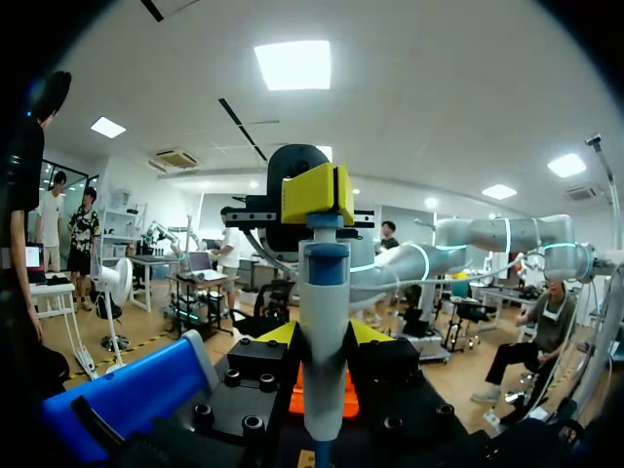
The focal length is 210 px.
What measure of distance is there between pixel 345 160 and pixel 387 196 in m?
1.726

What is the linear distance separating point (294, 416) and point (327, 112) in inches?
96.56

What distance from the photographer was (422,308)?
228.6 centimetres

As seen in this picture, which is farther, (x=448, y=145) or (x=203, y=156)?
(x=203, y=156)

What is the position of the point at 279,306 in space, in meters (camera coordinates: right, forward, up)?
(-0.437, 2.032, -0.643)

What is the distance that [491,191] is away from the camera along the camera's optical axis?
298.2cm

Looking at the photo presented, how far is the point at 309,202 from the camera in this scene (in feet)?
0.311

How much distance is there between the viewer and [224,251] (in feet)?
8.649

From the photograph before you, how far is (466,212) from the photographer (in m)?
4.570

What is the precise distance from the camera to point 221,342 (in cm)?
194.8

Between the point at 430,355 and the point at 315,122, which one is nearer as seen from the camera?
the point at 430,355

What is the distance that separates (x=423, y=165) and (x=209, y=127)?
10.670 feet

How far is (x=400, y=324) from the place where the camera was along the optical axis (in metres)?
2.407

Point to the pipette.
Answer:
(324, 322)

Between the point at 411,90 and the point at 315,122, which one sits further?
the point at 315,122

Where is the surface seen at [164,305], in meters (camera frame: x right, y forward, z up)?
(-2.489, 2.467, -0.972)

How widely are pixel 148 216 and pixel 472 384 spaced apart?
6.328 m

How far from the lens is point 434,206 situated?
15.275ft
